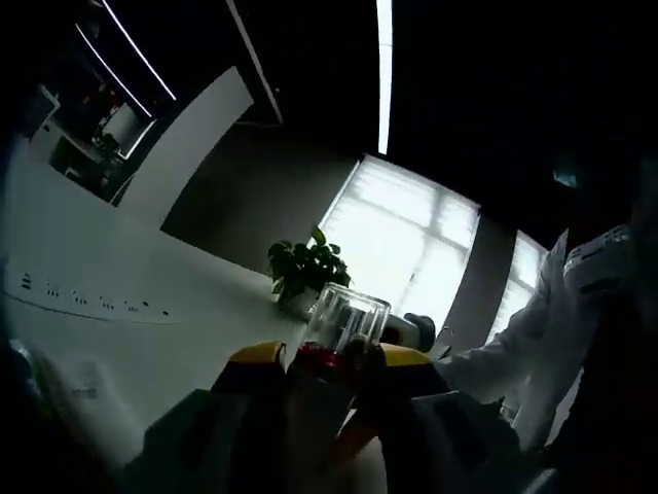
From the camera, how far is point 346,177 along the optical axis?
103.46 inches

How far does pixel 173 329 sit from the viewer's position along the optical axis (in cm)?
21.8

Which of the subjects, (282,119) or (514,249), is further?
(282,119)

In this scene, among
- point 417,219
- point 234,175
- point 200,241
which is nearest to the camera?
point 417,219

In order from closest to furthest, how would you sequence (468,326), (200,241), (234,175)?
1. (468,326)
2. (200,241)
3. (234,175)

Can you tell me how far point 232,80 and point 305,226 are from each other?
2.213 m

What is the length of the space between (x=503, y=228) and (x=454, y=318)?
1360 mm

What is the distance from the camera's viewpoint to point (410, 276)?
224.9cm

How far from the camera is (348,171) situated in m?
2.654

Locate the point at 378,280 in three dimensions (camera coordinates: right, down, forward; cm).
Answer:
(49.8, 36.3, 229.0)

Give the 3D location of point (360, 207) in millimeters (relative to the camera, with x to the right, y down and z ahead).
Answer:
(332, -476, 2569)

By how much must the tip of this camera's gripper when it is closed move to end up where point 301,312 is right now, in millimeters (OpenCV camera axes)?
(-116, 199, 671)

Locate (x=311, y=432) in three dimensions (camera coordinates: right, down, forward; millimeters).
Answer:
(-11, 95, 80)

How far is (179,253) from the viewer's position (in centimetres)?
59.6

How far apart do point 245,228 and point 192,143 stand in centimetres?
131.3

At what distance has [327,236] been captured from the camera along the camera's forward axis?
2.524 meters

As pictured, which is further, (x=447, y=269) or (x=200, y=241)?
(x=200, y=241)

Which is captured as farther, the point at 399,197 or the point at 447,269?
the point at 399,197

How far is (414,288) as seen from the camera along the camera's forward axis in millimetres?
2203

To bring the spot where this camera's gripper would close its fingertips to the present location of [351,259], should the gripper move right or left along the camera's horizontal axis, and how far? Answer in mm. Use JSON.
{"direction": "right", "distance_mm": 206}

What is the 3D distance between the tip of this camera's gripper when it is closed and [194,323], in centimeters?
27.5

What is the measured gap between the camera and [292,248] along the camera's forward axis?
90.3 cm

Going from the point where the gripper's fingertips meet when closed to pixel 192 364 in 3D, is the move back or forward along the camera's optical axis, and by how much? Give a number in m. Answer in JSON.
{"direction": "forward", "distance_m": 0.058}

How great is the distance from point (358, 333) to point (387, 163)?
113.08 inches

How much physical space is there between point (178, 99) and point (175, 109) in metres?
0.341

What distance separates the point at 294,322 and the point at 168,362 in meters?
0.561

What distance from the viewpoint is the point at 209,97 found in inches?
71.90
